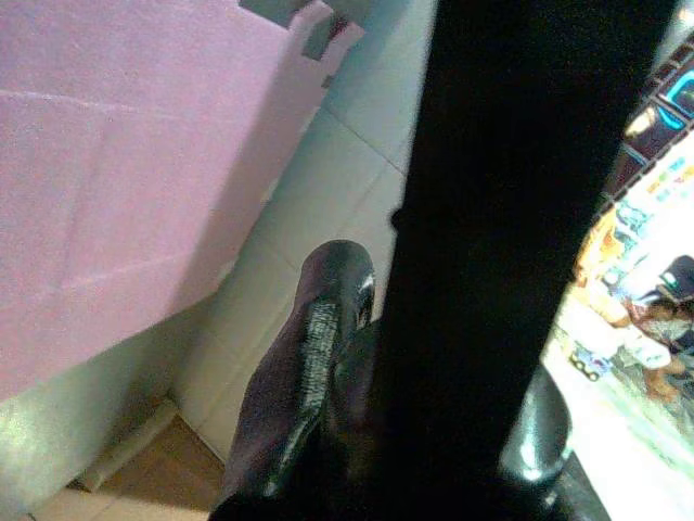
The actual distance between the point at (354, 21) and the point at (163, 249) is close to 32.6 centimeters.
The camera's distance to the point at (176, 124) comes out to 34.6 centimeters.
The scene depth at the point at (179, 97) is 32.9 centimeters.
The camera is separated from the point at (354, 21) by 49.3 centimeters.
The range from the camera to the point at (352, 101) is 59.3 centimeters.
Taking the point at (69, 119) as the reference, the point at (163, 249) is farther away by 19.6 centimeters.
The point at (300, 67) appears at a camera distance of 45.6 centimeters.
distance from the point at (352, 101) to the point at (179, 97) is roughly 30.8 centimeters
